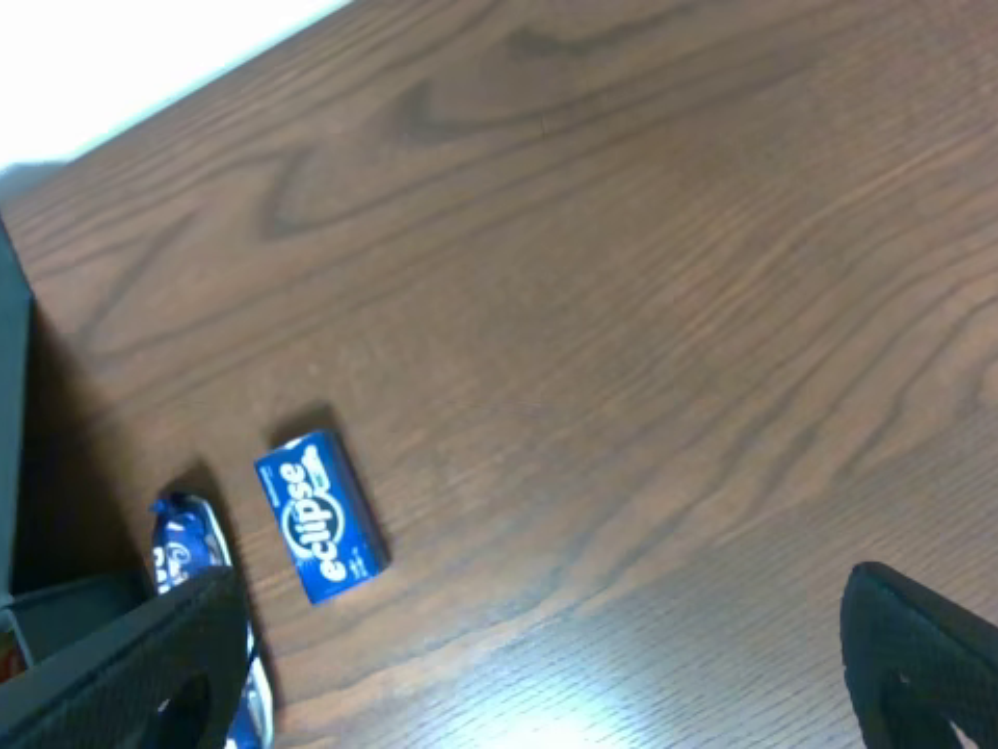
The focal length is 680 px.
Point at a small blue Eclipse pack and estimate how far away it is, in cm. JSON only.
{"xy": [321, 510], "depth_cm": 32.9}
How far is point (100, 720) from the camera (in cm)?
6.7
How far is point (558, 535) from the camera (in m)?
0.34
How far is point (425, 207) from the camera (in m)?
0.36
